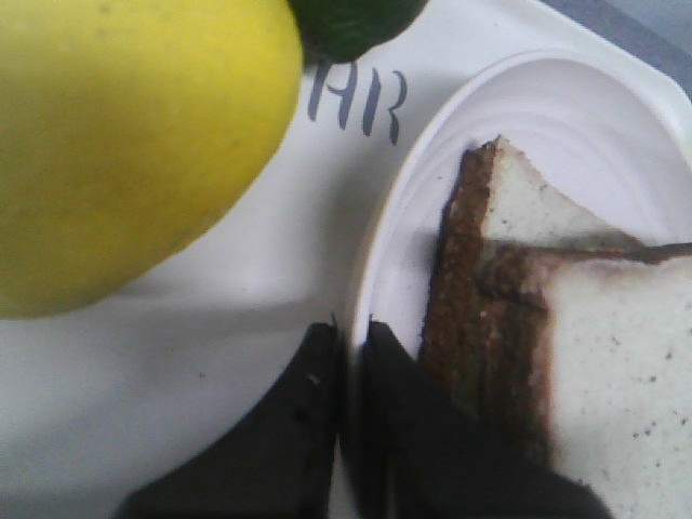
**How much further from the lens than the surface at column 421, row 417 is the surface at column 258, row 334 (millimeters)?**
63 mm

**Please compute the straight-line distance between the surface at column 421, row 417 and the surface at column 454, row 104. (in millimeters)**
87 mm

**Which sits further from the lens, the surface at column 454, row 104 or the surface at column 493, row 50?**
The surface at column 493, row 50

**How far is the surface at column 124, row 403 from me, looking through this camera (millimeters)?**
119 mm

